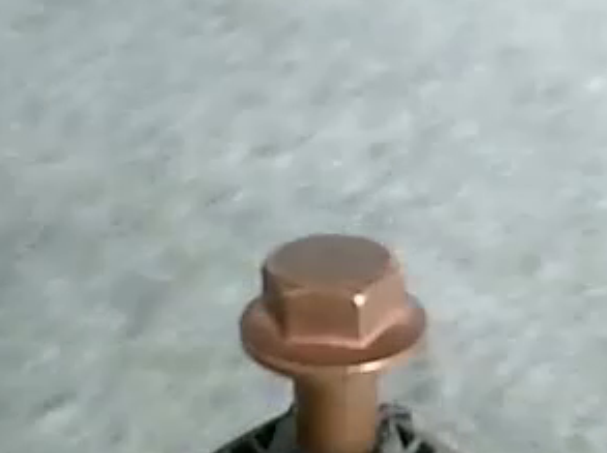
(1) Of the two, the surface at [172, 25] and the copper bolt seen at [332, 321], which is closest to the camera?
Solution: the copper bolt seen at [332, 321]
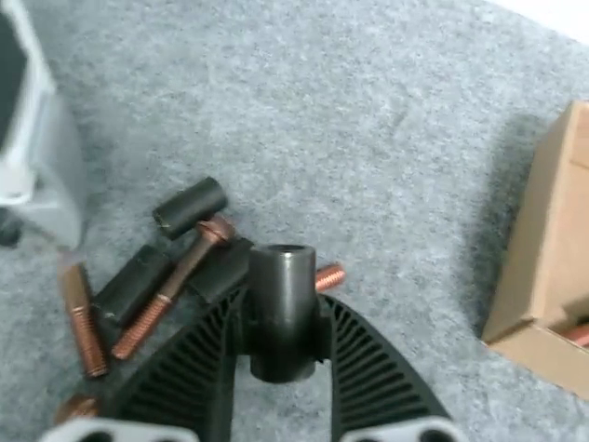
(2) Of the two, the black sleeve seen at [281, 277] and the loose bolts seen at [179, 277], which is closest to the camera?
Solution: the black sleeve
